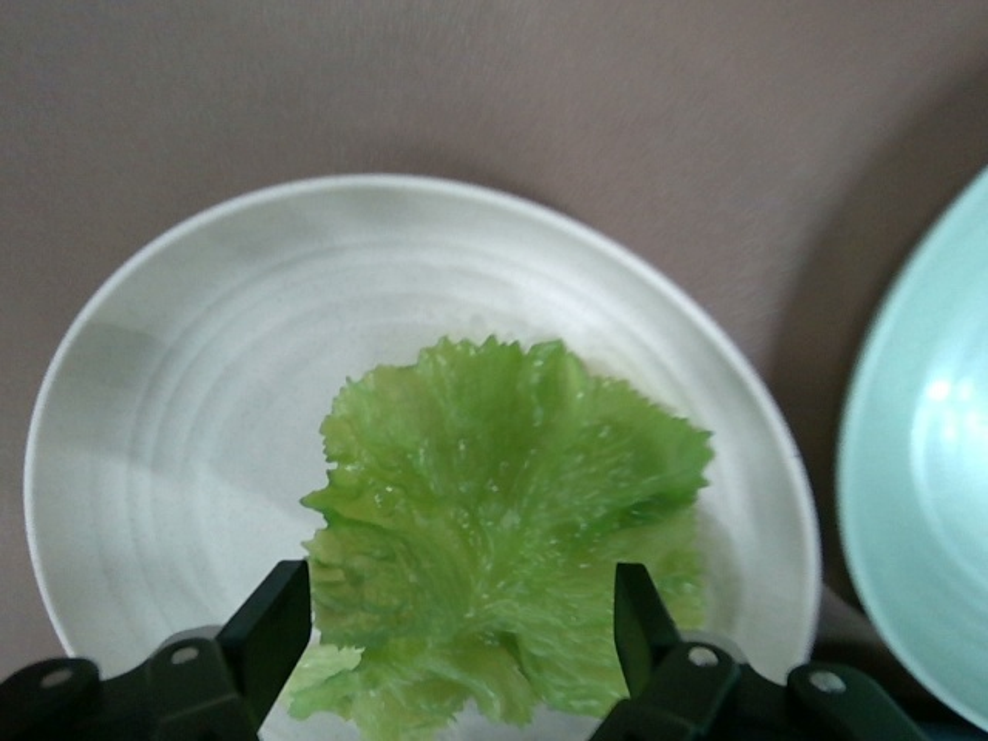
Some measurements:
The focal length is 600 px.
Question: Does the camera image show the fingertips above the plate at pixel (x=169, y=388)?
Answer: No.

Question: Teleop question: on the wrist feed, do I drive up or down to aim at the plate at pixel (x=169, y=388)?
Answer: Needs to go up.

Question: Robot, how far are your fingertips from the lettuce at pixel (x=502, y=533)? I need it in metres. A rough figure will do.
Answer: I estimate 0.03 metres.

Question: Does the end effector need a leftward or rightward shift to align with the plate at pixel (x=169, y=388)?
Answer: Looks like left.

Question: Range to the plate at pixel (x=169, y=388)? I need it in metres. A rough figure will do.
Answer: 0.17 metres or so.

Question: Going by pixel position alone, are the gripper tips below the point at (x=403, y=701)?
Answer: No.

